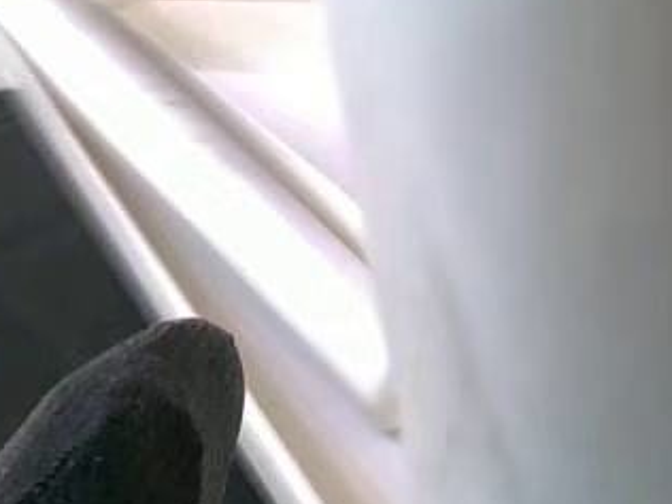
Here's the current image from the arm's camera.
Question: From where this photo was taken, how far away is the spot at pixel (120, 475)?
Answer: 73 millimetres.

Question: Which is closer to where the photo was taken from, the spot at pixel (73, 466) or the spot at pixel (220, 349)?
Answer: The spot at pixel (73, 466).

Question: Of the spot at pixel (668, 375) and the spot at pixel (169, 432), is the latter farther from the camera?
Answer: No.

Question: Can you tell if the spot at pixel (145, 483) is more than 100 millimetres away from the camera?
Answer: No.

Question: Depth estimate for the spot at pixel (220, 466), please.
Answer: 88 millimetres.

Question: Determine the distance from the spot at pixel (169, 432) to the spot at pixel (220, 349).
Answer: 16 millimetres.

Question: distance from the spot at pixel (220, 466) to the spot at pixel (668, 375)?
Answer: 54 millimetres.

